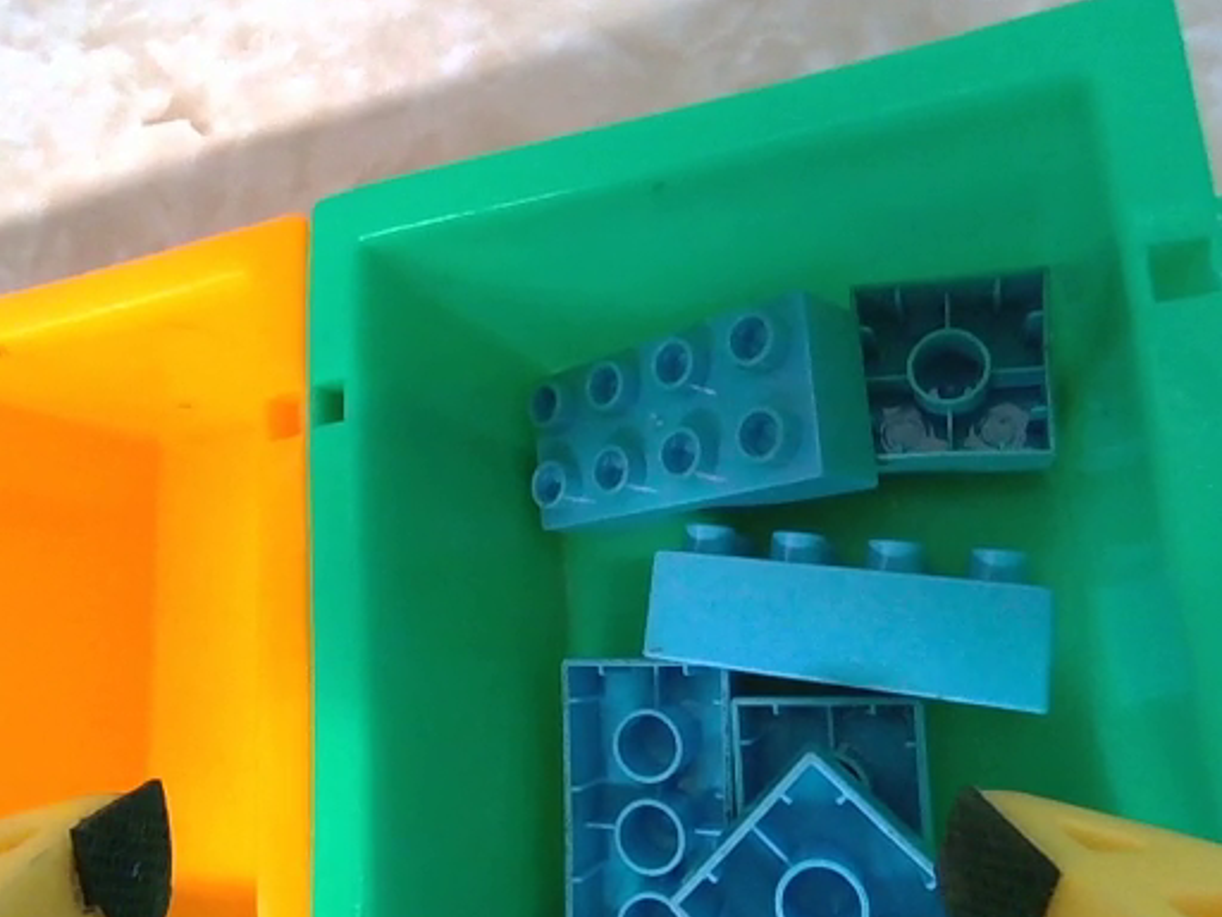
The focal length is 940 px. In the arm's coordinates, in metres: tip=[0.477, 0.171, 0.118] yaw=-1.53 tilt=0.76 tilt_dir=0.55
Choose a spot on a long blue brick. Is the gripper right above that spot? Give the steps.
Long blue brick: pixel (891, 629)
Spot straight below the gripper: (739, 766)
Gap right in the image ~ 0.027 m
Gap up in the image ~ 0.022 m
Image right, in the arm's axes = (cos(yaw), sin(yaw)) = (cos(-1.53), sin(-1.53)) = (0.041, -0.999)
Image up, in the arm's axes = (-sin(yaw), cos(yaw)) = (0.999, 0.041)
Move = gap right * image right + gap up * image up = 0.027 * (0.041, -0.999) + 0.022 * (0.999, 0.041) = (0.023, -0.026) m
New position = tip + move = (0.477, 0.171) + (0.023, -0.026) = (0.500, 0.145) m
Length of the move = sqrt(0.023**2 + (-0.026)**2) = 0.035 m
Lined up (within 0.02 m)? 0.035 >= 0.02, so no
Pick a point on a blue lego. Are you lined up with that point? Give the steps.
Blue lego: pixel (738, 409)
Spot straight below the gripper: (739, 766)
Gap right in the image ~ 0.005 m
Gap up in the image ~ 0.060 m
Image right, in the arm's axes = (cos(yaw), sin(yaw)) = (cos(-1.53), sin(-1.53)) = (0.041, -0.999)
Image up, in the arm's axes = (-sin(yaw), cos(yaw)) = (0.999, 0.041)
Move = gap right * image right + gap up * image up = 0.005 * (0.041, -0.999) + 0.060 * (0.999, 0.041) = (0.060, -0.003) m
New position = tip + move = (0.477, 0.171) + (0.060, -0.003) = (0.537, 0.168) m
Length of the move = sqrt(0.060**2 + (-0.003)**2) = 0.060 m
Lined up (within 0.02 m)? 0.060 >= 0.02, so no
